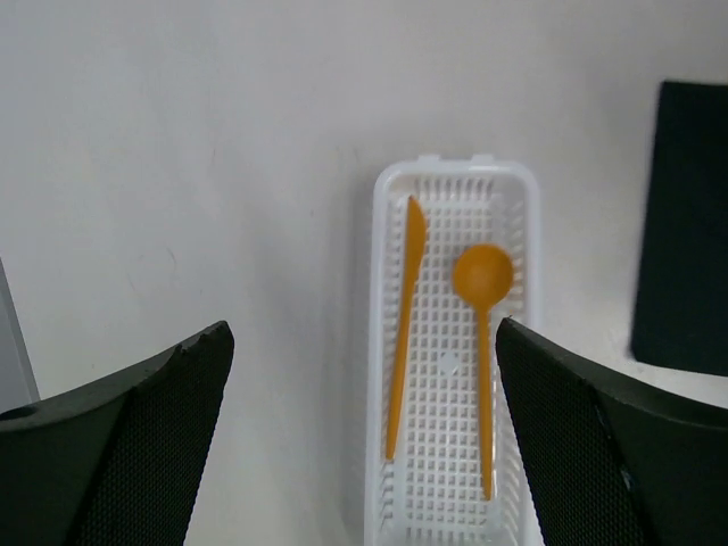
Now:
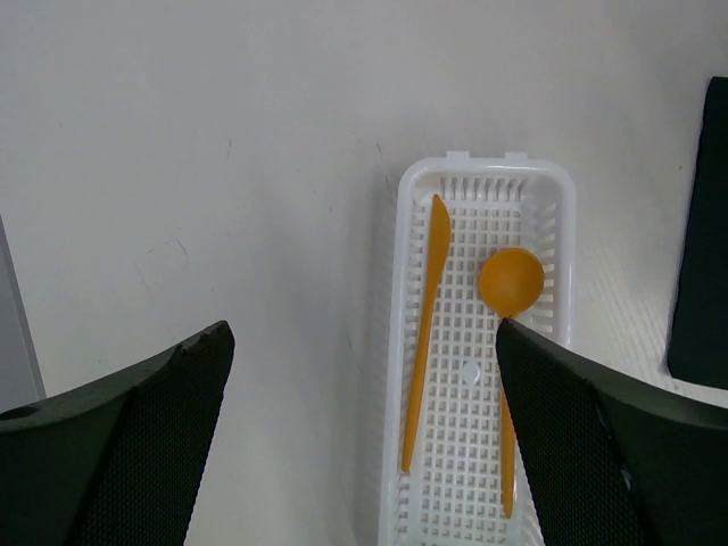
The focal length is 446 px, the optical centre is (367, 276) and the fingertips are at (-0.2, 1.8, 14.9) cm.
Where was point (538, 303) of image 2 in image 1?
[509, 295]
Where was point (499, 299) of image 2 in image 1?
[473, 293]
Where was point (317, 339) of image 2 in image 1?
[303, 337]
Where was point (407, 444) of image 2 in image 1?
[391, 433]
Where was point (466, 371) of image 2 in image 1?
[444, 362]
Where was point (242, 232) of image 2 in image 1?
[228, 238]
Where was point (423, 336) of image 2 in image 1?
[403, 330]
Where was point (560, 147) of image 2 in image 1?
[525, 148]
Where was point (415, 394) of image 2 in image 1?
[397, 385]
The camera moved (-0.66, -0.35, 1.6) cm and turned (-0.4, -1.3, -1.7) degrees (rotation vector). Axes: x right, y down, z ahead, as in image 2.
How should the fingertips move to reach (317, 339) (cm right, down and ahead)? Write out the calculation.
Same point in image 1: (303, 337)
Lens distortion: small
With the camera's turn undone = (303, 337) rotated by (0.4, 1.3, 1.7) degrees = (312, 332)
Disparity in y = 332 - 339 = -7 px, too small to triangulate
Depth by eye ≈ 31.9 cm
Right of the camera = (x - centre x) × depth / focal length = (317 - 367) × 31.9 / 446 = -3.6 cm
Down from the camera = (y - centre y) × depth / focal length = (339 - 276) × 31.9 / 446 = 4.5 cm
Offset = (right, down, depth) - fingertips = (-3.6, 4.5, 31.9) - (-0.2, 1.8, 14.9) = (-3.4, 2.7, 17.0) cm
Between the fingers? no
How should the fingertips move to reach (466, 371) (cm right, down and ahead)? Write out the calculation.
Same point in image 1: (444, 362)
Lens distortion: small
With the camera's turn undone = (444, 362) rotated by (0.4, 1.3, 1.7) degrees = (452, 362)
Disparity in x = 452 - 466 = -14 px
Pixels from centre = 452 - 367 = 85 px
Depth = (focal length × move right - pixels from centre × move ahead) / disparity = (446 × (-0.66) - 85 × 1.6) / (-14) = (-294.36 - 136) / (-14) = -430.36 / (-14) = 30.7 cm
Right of the camera = (x - centre x) × depth / focal length = (466 - 367) × 30.7 / 446 = 6.8 cm
Down from the camera = (y - centre y) × depth / focal length = (371 - 276) × 30.7 / 446 = 6.5 cm
Offset = (right, down, depth) - fingertips = (6.8, 6.5, 30.7) - (-0.2, 1.8, 14.9) = (7.0, 4.7, 15.8) cm
Between the fingers? no
